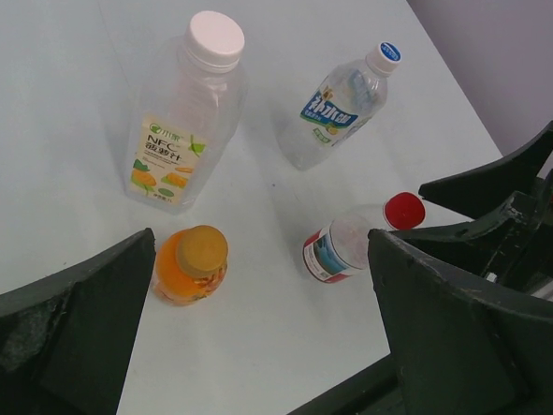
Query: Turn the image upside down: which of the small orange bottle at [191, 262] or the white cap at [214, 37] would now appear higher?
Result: the small orange bottle
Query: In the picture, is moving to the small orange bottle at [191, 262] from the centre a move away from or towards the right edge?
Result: away from
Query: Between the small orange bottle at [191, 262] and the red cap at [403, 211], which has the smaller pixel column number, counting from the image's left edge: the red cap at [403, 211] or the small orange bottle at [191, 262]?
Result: the small orange bottle
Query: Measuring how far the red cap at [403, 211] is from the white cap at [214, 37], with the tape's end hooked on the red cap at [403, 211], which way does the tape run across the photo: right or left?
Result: left
